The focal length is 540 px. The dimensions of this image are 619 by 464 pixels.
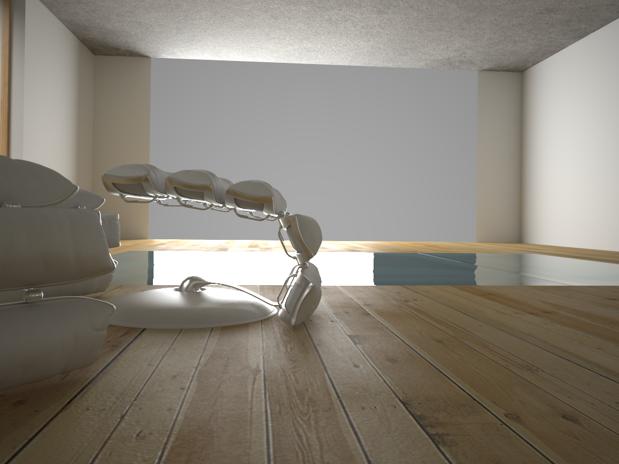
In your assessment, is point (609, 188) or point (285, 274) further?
point (609, 188)

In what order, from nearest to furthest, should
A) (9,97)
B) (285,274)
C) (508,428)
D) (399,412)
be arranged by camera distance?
(508,428), (399,412), (285,274), (9,97)

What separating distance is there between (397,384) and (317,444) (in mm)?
292

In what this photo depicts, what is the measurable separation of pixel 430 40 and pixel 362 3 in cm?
141

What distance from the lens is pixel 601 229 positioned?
19.2 feet

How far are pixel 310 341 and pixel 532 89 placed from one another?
7166 millimetres

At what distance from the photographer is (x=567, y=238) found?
21.4 ft

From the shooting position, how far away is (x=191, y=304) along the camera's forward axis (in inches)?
58.2

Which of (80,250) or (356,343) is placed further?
(356,343)

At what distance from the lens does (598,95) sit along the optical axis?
19.5 feet

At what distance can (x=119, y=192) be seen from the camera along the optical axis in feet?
4.73

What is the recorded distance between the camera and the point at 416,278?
8.73 feet

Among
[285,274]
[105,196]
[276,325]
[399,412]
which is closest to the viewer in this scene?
[399,412]

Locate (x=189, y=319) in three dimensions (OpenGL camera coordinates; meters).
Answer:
(-0.32, -0.27, -1.41)

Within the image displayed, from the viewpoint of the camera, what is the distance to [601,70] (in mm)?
5908

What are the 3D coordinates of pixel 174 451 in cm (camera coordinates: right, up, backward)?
(-17, -29, -65)

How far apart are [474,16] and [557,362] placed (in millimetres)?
5279

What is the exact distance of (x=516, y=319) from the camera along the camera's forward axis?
1584mm

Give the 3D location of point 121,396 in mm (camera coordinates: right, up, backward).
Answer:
(-299, -288, -853)

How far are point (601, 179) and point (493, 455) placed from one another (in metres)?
6.05

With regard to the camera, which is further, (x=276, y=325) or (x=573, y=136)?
(x=573, y=136)

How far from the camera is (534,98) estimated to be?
289 inches

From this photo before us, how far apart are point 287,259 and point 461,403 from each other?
3033 millimetres
